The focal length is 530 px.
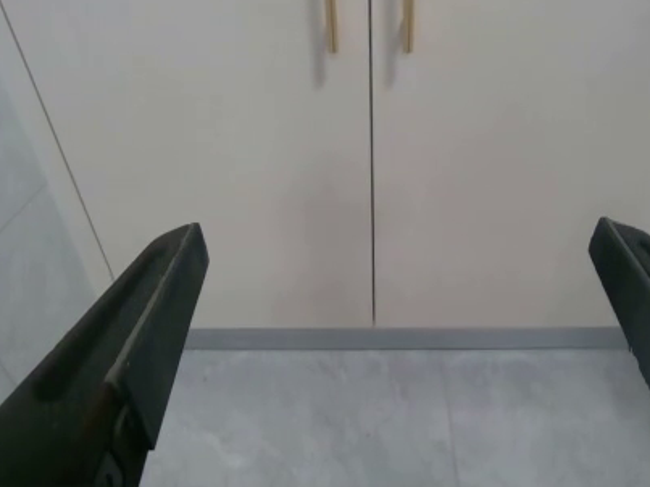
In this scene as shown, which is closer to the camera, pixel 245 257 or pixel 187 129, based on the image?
pixel 187 129

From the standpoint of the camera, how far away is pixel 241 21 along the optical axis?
23.08 inches

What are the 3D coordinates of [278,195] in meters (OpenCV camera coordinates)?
(-0.063, -0.064, 0.722)

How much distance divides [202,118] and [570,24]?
0.437 meters

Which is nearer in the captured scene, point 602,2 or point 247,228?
point 602,2

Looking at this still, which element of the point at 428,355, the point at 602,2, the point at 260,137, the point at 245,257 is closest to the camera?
the point at 602,2

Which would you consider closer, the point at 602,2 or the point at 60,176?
the point at 602,2

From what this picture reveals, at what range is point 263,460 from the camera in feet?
2.661

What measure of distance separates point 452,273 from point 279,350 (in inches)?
14.67

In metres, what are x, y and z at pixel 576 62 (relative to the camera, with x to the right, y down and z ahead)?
(0.284, -0.205, 0.578)

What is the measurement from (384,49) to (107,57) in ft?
1.043

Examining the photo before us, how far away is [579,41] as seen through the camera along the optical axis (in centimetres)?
56.4

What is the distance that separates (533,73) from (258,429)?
0.666m

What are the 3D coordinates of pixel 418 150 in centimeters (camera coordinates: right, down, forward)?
(11.9, -11.7, 66.4)

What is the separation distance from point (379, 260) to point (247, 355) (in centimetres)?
35.5

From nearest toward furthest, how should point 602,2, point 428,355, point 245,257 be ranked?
1. point 602,2
2. point 245,257
3. point 428,355

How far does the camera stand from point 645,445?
77.3cm

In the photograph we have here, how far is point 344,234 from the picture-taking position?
29.71 inches

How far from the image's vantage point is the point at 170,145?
2.256ft

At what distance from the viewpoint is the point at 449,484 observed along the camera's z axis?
752 millimetres

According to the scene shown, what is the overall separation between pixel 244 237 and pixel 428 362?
41.3cm

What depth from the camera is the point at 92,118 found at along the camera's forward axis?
673 mm

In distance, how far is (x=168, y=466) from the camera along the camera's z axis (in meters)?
0.812
